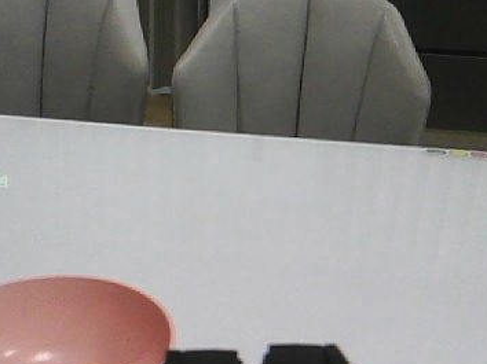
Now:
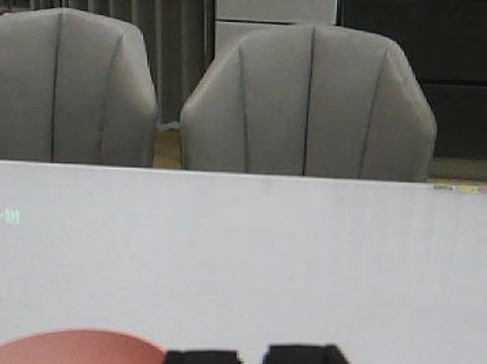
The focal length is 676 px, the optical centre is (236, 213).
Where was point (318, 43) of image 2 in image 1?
[314, 4]
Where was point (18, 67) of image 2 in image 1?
[7, 22]
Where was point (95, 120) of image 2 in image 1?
[85, 77]
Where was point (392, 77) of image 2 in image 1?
[388, 40]
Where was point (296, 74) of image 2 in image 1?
[291, 35]
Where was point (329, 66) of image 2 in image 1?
[325, 28]
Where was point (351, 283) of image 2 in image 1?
[342, 241]
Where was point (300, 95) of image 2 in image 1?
[294, 57]
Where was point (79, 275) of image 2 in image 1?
[66, 228]
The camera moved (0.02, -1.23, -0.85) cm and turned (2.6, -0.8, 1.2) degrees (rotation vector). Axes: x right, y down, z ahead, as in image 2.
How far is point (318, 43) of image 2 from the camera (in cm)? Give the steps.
In image 1: (314, 4)
Lens distortion: small
Corrected for the turn = (314, 4) rotated by (-2.6, 0.8, -1.2) degrees = (318, 35)
Disparity in y = 35 - 43 = -8 px, too small to triangulate
Depth by eye ~ 134.2 cm
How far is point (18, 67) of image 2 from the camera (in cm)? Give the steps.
In image 1: (7, 22)
Lens distortion: small
Corrected for the turn = (7, 22) rotated by (-2.6, 0.8, -1.2) degrees = (16, 60)
Disparity in y = 60 - 67 = -7 px, too small to triangulate
Depth by eye ~ 140.4 cm
